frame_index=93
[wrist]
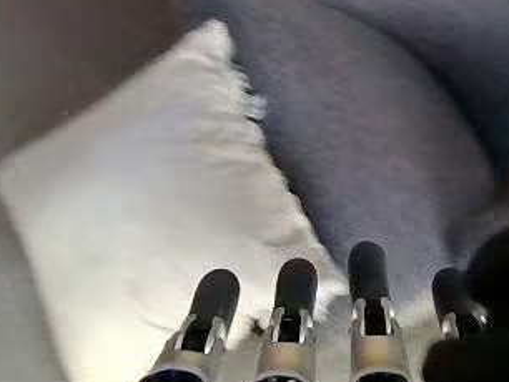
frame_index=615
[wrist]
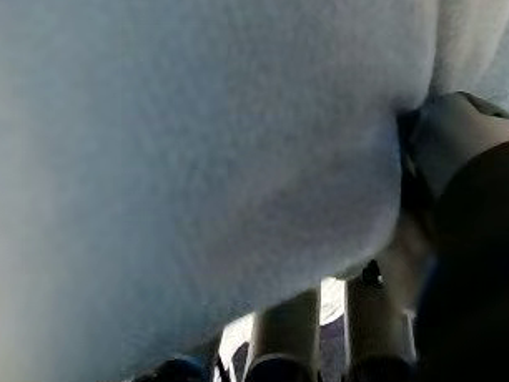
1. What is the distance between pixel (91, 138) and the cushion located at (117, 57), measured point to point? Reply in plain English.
A string stretched from pixel (91, 138) to the cushion located at (117, 57) would measure 1.2 centimetres.
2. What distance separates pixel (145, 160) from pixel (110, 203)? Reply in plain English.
The estimated distance from pixel (110, 203) to pixel (145, 160) is 0.8 centimetres.
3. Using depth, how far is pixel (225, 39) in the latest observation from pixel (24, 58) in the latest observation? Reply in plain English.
A straight line from pixel (225, 39) in the latest observation to pixel (24, 58) in the latest observation would be 2.7 centimetres long.
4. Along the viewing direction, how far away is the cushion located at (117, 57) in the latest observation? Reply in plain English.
Seen from the camera, the cushion located at (117, 57) in the latest observation lies at a depth of 7.3 centimetres.
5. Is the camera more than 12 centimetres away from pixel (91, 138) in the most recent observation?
nope
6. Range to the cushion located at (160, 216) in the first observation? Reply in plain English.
Along the camera's viewing axis, the cushion located at (160, 216) in the first observation is 59.0 centimetres out.
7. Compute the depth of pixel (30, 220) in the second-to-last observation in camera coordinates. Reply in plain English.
Pixel (30, 220) in the second-to-last observation lies at roughly 69.4 centimetres from the camera.
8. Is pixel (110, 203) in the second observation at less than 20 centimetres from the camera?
yep
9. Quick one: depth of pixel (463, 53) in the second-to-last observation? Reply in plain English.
The range from the camera to pixel (463, 53) in the second-to-last observation is 100.8 centimetres.
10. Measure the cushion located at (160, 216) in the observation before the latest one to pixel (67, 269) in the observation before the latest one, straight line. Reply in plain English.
Pixel (67, 269) in the observation before the latest one lies at a distance from the cushion located at (160, 216) in the observation before the latest one of about 14.3 centimetres.
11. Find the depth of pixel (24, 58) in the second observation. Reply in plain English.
Relative to the camera, pixel (24, 58) in the second observation sits at a depth of 7.2 centimetres.
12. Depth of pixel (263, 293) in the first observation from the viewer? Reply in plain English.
The z-distance from the camera to pixel (263, 293) in the first observation is 56.3 centimetres.
